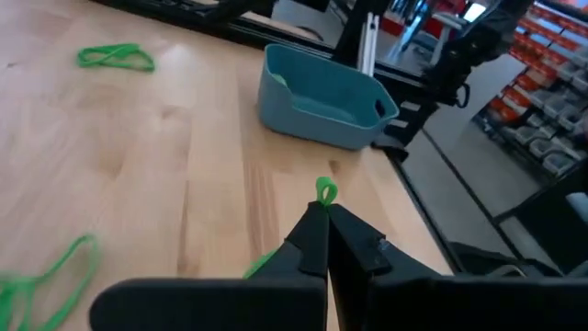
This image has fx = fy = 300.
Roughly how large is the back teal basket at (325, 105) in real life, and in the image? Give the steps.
Actual size ≈ 14.1 cm
Opposite edges: (261, 83), (390, 120)
Size in the image = √((390 − 261)² + (120 − 83)²) = 134 px
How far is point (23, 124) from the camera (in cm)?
21.5
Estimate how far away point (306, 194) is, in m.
0.27
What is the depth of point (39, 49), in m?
0.28
